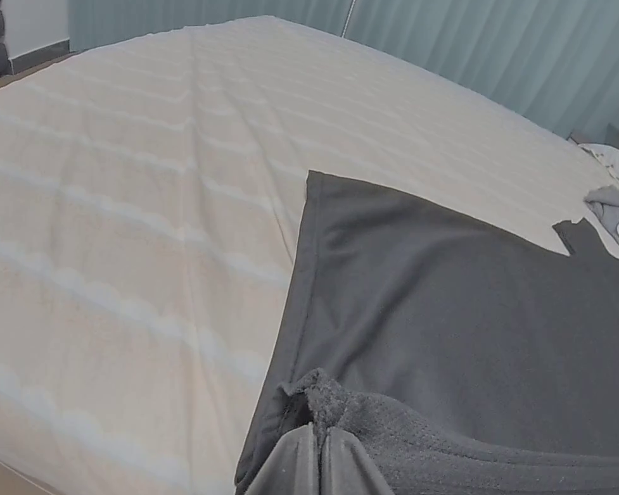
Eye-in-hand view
point 496,433 z distance from camera:
181 millimeters
point 147,146 or point 109,209 nearer camera:
Point 109,209
more distant of point 89,37 / point 303,222:
Point 89,37
